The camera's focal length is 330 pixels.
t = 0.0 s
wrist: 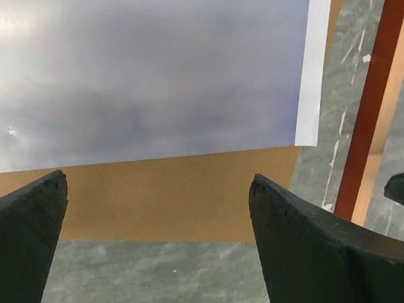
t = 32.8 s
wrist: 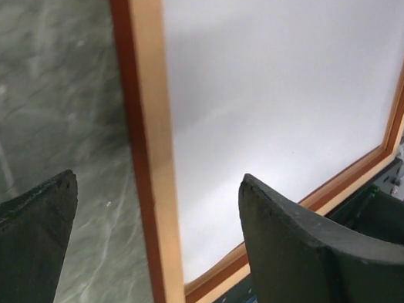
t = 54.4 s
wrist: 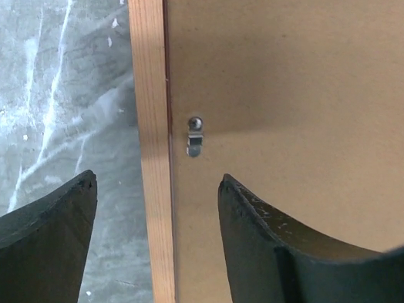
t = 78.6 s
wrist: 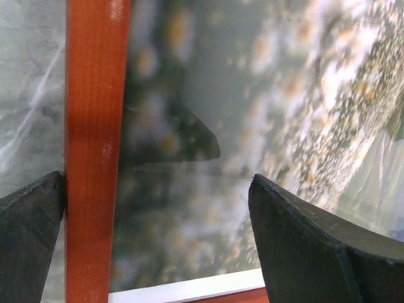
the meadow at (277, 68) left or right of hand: right
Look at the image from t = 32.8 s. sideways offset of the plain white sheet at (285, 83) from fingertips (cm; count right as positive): 8.7
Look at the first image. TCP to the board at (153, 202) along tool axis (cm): 3.0
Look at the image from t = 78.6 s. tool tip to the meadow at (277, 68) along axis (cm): 4.5
